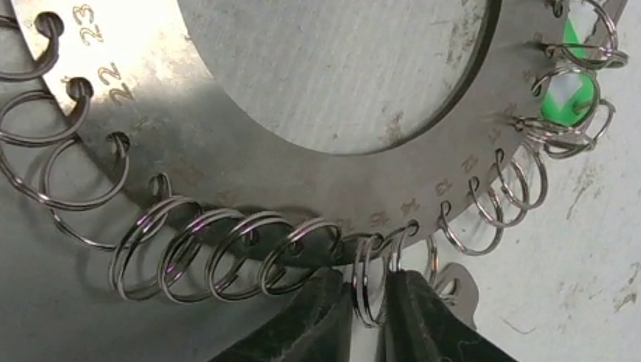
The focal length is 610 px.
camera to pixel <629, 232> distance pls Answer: 21.7 cm
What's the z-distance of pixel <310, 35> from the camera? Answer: 13.6 cm
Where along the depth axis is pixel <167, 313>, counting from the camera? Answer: 13.2 cm
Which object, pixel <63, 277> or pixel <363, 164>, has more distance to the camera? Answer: Pixel <363, 164>
